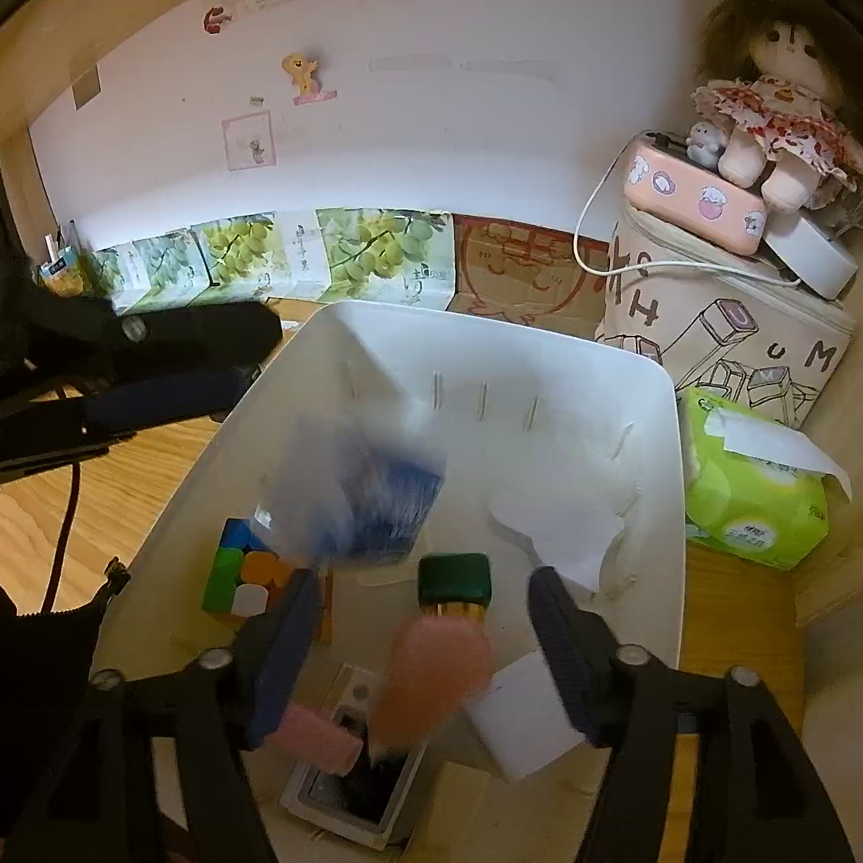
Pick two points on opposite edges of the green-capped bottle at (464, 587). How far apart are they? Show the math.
Actual size ≈ 3.7 cm
Endpoints: (417, 587), (492, 587)
Apparent size = 492 - 417 = 75 px
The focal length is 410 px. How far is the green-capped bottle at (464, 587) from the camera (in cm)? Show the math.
Depth = focal length × actual size / apparent size = 410 × 3.7 / 75 = 20.2 cm
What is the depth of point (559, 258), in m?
0.346
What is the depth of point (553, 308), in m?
0.392
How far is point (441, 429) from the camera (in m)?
0.307
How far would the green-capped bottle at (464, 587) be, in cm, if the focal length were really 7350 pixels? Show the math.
Depth = focal length × actual size / apparent size = 7350 × 3.7 / 75 = 362.6 cm
